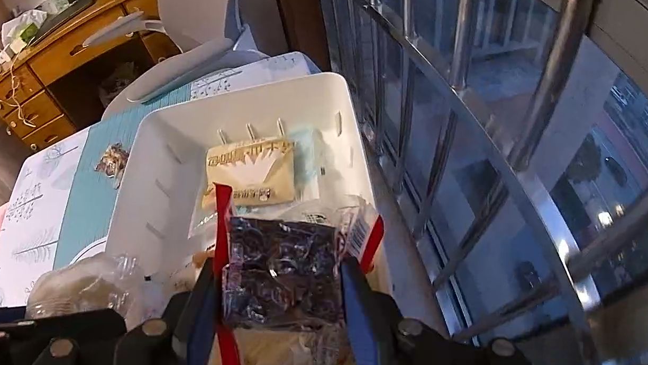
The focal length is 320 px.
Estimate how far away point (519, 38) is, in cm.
20.2
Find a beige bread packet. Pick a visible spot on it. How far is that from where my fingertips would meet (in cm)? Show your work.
Where the fingertips would meet: pixel (283, 269), depth ≈ 12.9 cm
Beige bread packet: pixel (257, 168), depth ≈ 35.7 cm
Ahead = object depth − fingertip depth = 35.7 − 12.9 = 22.8 cm
Right of the fingertips ≈ -2.6 cm
Down from the fingertips ≈ -4.9 cm
Straight-line distance = √(ahead² + right² + down²) = √(22.8² + (-2.6)² + (-4.9)²) = 23.5 cm
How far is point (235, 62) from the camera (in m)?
0.646
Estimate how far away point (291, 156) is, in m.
0.365
